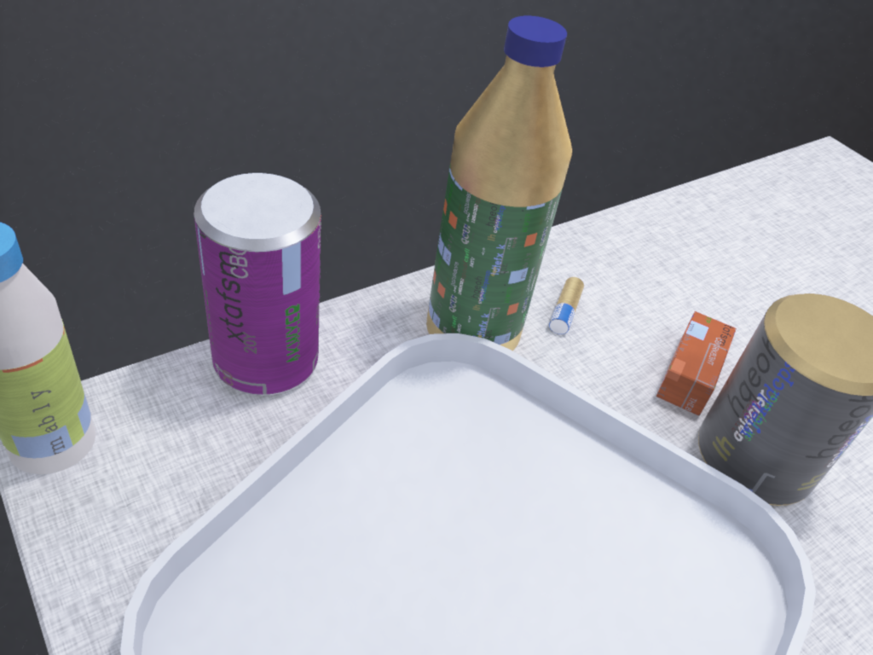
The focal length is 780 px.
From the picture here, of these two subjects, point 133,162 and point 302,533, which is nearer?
point 302,533

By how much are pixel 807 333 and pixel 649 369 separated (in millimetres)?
135

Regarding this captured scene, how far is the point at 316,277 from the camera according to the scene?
0.440 meters

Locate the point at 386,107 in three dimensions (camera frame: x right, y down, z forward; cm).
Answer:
(-16.7, -73.7, 260.6)

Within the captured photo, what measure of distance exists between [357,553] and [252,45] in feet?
8.916

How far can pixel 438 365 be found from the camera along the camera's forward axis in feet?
1.669

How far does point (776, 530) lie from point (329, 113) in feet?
7.613

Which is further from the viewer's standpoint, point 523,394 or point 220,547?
point 523,394

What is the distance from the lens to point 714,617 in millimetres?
406

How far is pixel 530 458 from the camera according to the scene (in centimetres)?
46.5

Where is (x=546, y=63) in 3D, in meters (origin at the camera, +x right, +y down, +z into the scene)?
(0.055, -0.133, 0.392)

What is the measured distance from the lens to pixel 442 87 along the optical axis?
9.013 feet

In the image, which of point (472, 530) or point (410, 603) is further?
point (472, 530)

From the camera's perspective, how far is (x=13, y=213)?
2005 millimetres

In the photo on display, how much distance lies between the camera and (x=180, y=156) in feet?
7.442

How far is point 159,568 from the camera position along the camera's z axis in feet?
1.205

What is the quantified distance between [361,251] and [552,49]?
5.564ft

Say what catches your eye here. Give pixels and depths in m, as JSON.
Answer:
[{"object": "can", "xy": [793, 398], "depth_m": 0.405}, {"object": "bottle", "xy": [502, 192], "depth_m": 0.424}]
